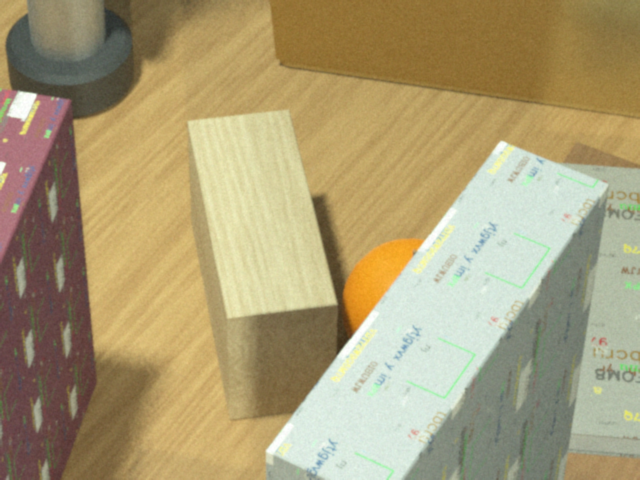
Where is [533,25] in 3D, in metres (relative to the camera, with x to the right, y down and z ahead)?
(0.129, -0.130, 1.348)

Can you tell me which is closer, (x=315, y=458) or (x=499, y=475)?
(x=315, y=458)

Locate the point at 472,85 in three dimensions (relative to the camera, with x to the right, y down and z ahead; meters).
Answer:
(0.097, -0.099, 1.422)

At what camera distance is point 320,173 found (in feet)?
4.527

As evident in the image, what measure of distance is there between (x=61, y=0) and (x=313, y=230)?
9.72 inches

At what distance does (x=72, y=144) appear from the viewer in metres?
1.119

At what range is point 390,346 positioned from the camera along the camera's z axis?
893mm

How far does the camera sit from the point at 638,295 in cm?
128.9

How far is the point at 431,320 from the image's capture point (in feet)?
2.961

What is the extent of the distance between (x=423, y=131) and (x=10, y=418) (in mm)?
415

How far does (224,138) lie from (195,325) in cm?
11.0

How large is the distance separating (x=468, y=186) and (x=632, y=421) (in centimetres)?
31.5

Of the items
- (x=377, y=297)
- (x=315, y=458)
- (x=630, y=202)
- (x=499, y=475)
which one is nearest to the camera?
(x=315, y=458)

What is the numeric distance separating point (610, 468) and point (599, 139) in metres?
0.262

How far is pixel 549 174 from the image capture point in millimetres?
961

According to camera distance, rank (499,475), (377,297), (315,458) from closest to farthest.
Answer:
(315,458) → (499,475) → (377,297)

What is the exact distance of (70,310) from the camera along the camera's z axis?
3.845 feet

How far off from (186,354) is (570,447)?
0.225 meters

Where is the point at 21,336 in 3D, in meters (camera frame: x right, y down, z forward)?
(-0.145, 0.047, 1.084)

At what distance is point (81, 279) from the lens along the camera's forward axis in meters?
1.184

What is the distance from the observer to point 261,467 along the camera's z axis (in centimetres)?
122.2

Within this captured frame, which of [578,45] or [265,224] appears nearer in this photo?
[265,224]

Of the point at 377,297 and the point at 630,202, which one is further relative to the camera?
the point at 630,202
